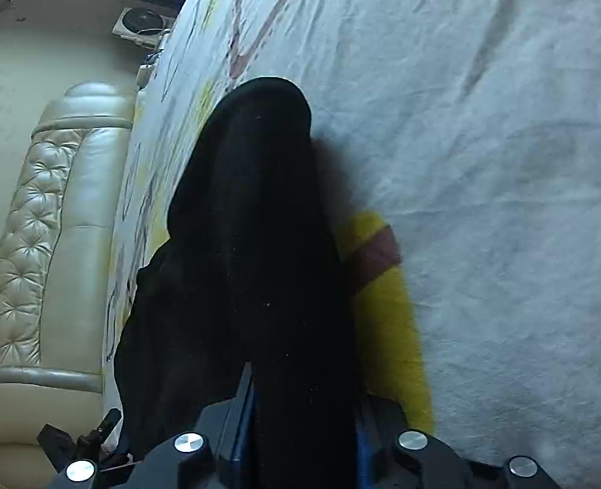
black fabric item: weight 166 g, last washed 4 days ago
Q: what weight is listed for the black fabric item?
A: 166 g
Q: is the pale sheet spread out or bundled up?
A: It's spread out, with a few wrinkles.
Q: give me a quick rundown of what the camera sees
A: A piece of black fabric lies on a pale sheet with yellow and dark reddish markings, with the gripper's dark jaws at the bottom edge. On the left is a cream, button-tufted padded panel that looks like a headboard. A dark round item sits on something pale near the top left.
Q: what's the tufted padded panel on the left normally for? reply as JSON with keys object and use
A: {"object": "padded headboard", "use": "supporting your back or head at the end of a bed"}
Q: From the viewpoint of this shot, is the padded headboard @ column 46, row 237 under 2700 mm away? Reply YES or NO.
A: YES
Q: Is the point at column 393, row 24 nearer the camera than the point at column 76, row 117 is? Reply YES or NO.
A: YES
